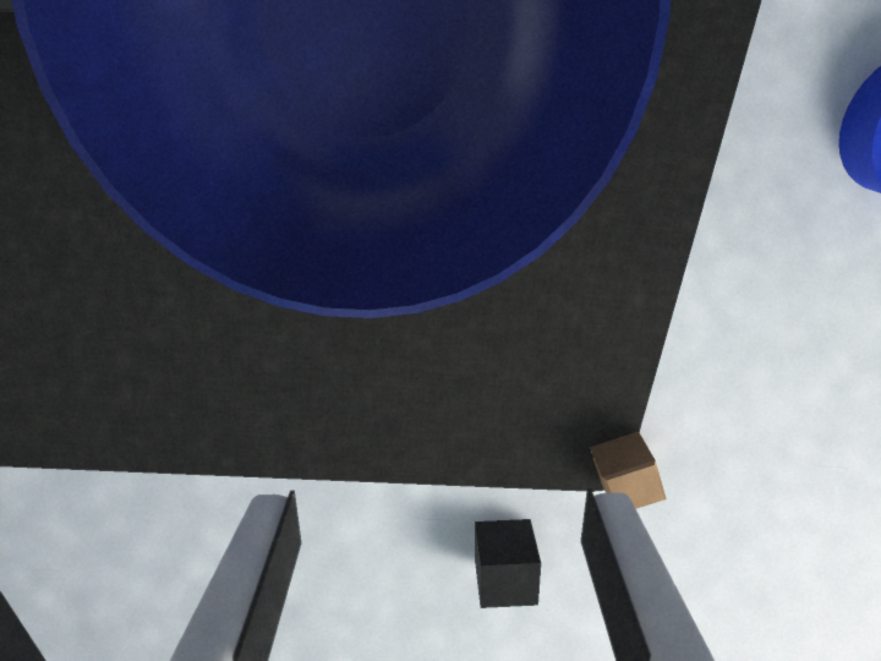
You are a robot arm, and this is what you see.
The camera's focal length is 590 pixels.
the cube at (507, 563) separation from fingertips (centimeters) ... 20.3
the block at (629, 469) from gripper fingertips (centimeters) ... 19.1
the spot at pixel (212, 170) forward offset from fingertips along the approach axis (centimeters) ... 12.9
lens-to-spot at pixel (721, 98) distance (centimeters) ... 22.4
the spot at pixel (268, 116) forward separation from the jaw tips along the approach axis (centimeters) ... 14.8
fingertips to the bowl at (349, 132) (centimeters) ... 16.2
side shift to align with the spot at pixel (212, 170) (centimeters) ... left: 7.9
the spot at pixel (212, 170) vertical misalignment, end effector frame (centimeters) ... up: 3.7
